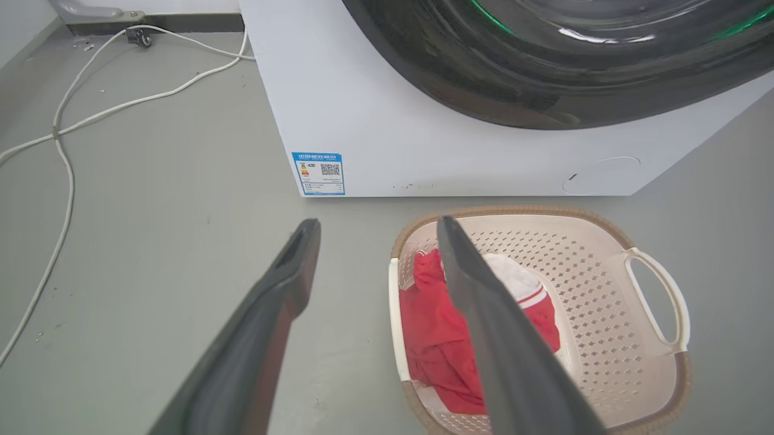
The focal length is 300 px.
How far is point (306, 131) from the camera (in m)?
0.383
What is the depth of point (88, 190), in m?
0.559
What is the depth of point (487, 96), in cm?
29.9
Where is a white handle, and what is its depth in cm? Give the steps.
Pixel: (678, 345)
Opposite edges: (638, 249), (686, 350)
Span in pixels = √((686 - 638)² + (350 - 249)²) = 112 px
Physical span ≈ 11.2 cm
Depth = focal length × physical span / span in pixels = 300 × 11.2 / 112 = 30.0 cm
